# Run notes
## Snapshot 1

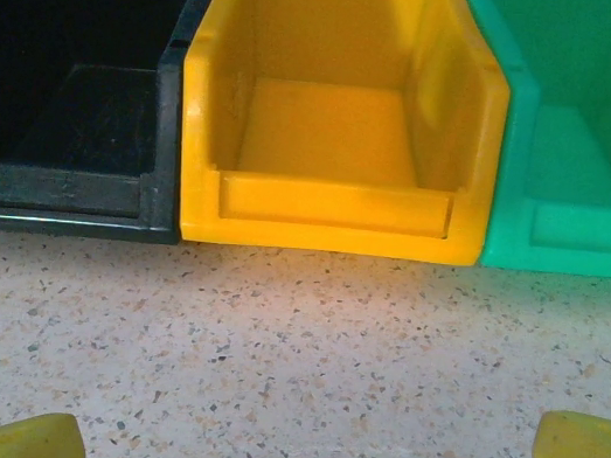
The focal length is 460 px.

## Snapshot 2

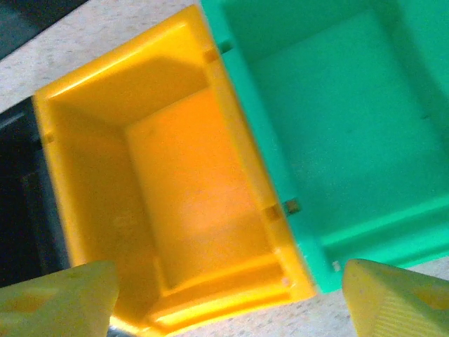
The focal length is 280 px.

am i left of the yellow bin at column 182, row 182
No.
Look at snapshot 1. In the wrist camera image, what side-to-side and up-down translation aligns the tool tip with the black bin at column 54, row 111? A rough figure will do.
Move the gripper 150 millimeters to the left and 36 millimeters up.
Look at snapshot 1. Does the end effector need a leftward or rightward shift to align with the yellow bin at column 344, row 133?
Hmm, right.
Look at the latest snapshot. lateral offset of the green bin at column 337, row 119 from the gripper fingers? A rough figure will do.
Looks like 79 millimeters to the right.
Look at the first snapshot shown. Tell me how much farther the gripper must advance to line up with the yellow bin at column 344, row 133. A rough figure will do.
Looks like 213 millimeters.
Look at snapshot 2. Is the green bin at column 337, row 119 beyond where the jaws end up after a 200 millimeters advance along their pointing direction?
No.
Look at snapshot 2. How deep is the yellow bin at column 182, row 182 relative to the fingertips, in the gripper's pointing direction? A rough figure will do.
The yellow bin at column 182, row 182 is 129 millimeters ahead.
